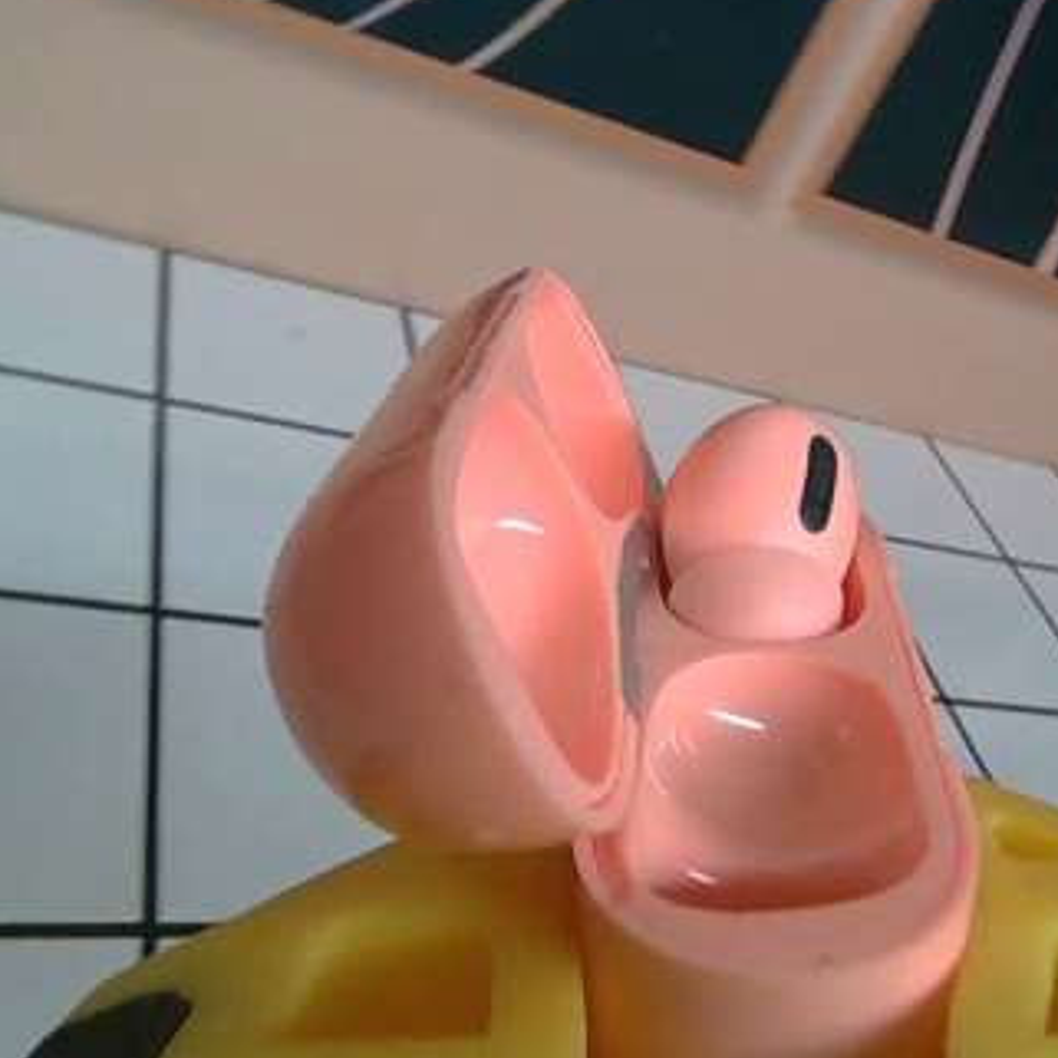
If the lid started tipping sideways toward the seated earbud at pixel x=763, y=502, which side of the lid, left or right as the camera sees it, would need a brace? Right
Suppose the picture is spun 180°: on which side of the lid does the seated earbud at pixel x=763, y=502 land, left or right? Left
